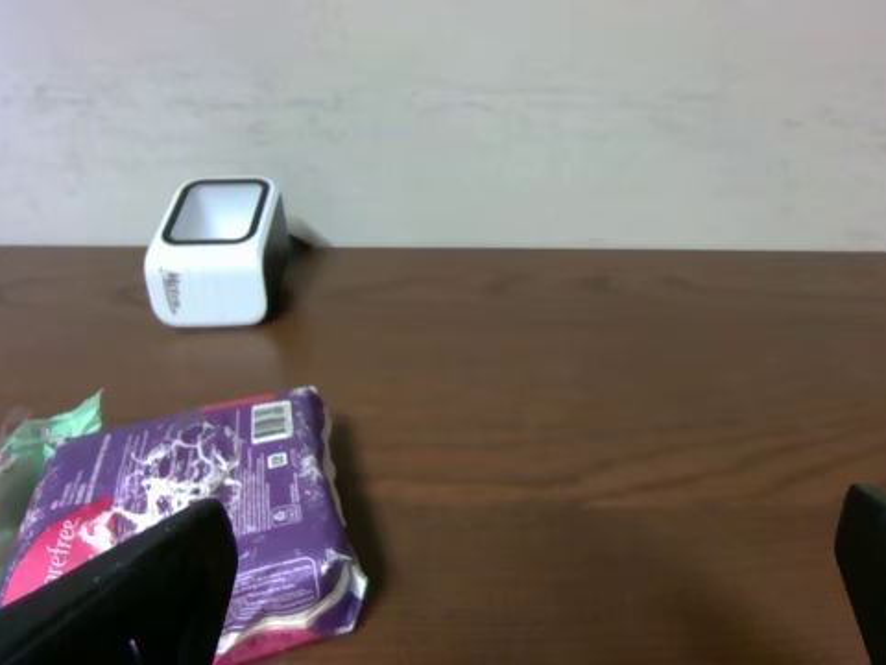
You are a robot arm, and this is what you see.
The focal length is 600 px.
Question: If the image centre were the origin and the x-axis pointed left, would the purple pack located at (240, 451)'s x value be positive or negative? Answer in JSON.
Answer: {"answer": "positive"}

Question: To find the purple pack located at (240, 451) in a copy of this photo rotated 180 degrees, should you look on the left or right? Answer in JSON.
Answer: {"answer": "right"}

